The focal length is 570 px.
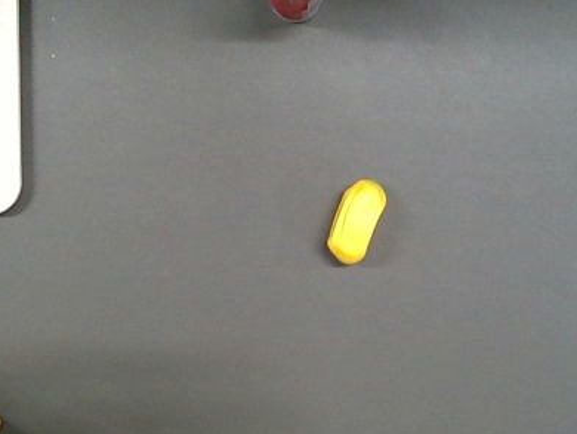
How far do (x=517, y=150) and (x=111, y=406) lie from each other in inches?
19.61

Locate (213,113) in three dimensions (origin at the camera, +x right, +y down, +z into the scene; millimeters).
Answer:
(-75, -103, 578)

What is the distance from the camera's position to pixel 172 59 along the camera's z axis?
57.5 cm

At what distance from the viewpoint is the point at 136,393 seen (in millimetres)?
592

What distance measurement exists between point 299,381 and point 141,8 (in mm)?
410

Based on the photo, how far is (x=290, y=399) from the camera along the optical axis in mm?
594

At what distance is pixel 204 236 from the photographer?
0.584 metres

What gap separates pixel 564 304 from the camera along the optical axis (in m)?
0.590

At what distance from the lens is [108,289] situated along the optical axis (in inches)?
23.07

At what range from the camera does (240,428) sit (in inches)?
23.42

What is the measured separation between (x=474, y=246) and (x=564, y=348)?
0.147 m

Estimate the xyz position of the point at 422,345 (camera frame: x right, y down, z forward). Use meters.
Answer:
(0.140, 0.135, 0.591)

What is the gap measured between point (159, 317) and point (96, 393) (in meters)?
0.108

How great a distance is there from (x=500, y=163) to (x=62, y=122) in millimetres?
443

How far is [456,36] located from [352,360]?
13.47 inches

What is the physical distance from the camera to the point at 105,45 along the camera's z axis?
1.883ft

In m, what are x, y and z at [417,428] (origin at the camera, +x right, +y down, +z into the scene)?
(0.138, 0.227, 0.596)

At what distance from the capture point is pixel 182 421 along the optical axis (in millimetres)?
594
